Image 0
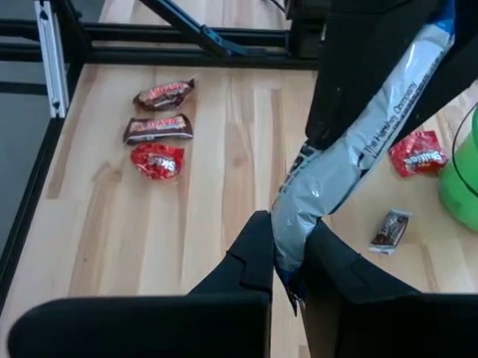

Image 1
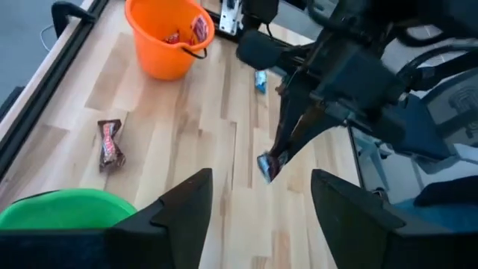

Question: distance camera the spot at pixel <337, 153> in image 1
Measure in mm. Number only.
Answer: 665

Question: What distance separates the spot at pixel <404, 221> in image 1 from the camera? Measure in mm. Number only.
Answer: 62

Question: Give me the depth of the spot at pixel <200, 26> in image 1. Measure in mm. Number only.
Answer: 523

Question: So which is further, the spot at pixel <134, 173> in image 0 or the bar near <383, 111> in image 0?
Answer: spot at pixel <134, 173> in image 0

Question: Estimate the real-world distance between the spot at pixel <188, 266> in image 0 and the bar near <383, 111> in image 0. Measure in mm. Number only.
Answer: 342

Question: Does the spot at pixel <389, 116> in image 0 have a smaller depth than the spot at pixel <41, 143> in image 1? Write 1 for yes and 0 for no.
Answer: 1

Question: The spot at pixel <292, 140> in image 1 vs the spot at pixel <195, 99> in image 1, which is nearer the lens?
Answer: spot at pixel <292, 140> in image 1

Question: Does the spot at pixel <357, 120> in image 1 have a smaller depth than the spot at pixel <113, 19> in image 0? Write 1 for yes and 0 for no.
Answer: 1

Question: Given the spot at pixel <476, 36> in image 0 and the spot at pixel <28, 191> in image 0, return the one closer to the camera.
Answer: spot at pixel <476, 36> in image 0

